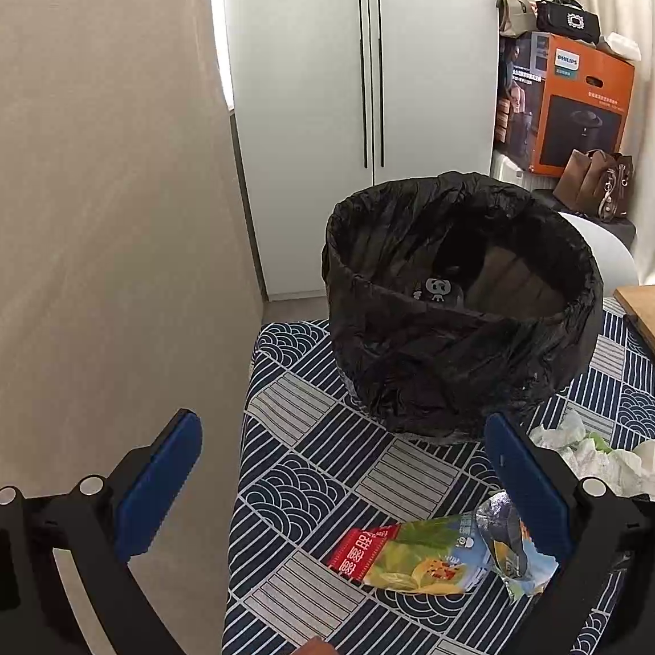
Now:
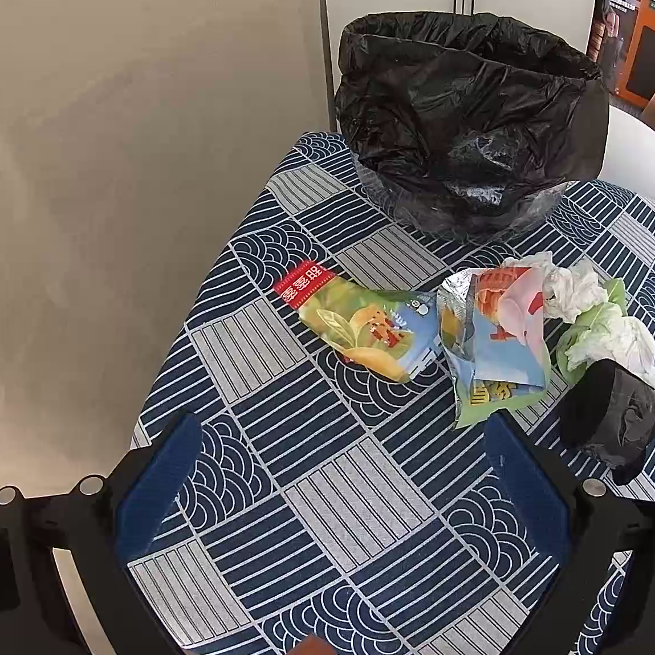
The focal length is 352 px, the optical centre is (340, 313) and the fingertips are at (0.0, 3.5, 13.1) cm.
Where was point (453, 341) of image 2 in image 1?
[505, 563]
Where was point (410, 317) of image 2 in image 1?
[461, 554]
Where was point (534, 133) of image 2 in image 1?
[549, 360]
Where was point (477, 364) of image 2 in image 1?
[534, 579]
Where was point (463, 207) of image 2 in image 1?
[478, 432]
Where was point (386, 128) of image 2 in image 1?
[406, 385]
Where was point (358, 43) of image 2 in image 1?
[373, 303]
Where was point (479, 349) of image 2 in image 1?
[532, 564]
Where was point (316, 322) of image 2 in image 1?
[381, 583]
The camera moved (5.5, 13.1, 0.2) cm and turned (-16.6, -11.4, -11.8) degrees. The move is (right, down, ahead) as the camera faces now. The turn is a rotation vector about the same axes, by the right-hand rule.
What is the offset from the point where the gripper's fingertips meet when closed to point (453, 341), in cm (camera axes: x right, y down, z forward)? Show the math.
In image 1: (505, 563)
Lens distortion: too large to triangulate
Estimated depth ~ 19.8 cm
Right of the camera ~ 6.6 cm
Down from the camera ~ 1.6 cm
From the fingertips = (right, down, depth) - fingertips = (6.6, 1.6, 19.8) - (0.0, 3.5, 13.1) = (6.6, -1.9, 6.7) cm
Is that point where the fingertips would close? no
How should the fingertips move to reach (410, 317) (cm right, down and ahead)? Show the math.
In image 1: (461, 554)
Lens distortion: too large to triangulate
Estimated depth ~ 22.8 cm
Right of the camera = (x - centre x) * depth / focal length = (410 - 340) * 22.8 / 352 = 4.5 cm
Down from the camera = (y - centre y) * depth / focal length = (317 - 313) * 22.8 / 352 = 0.3 cm
From the fingertips = (right, down, depth) - fingertips = (4.5, 0.3, 22.8) - (0.0, 3.5, 13.1) = (4.5, -3.2, 9.7) cm
Is that point where the fingertips would close? no
